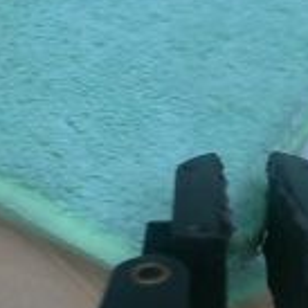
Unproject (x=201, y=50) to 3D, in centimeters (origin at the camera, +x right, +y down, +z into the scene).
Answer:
(1.4, -3.0, 14.2)

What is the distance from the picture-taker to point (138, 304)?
2.49 inches

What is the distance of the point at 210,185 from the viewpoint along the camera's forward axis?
88mm

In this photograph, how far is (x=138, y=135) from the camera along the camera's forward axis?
0.124 meters

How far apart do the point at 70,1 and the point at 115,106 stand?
0.154ft

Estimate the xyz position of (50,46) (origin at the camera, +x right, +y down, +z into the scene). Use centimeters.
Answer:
(-2.9, -3.1, 14.4)

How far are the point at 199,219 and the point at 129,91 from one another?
64 millimetres

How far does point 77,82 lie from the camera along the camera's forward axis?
0.136 meters

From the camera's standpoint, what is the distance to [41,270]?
0.134 m

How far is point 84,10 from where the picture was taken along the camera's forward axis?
154 mm

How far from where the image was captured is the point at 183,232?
0.244 feet

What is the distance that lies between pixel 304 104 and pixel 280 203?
0.051m

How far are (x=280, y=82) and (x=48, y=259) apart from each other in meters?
0.080

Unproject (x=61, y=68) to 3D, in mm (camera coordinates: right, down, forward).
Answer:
(-25, -23, 138)

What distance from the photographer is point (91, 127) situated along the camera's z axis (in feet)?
0.415

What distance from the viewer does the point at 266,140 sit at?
121mm

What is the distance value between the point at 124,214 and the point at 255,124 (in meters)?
0.041

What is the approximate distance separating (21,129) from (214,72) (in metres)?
0.053
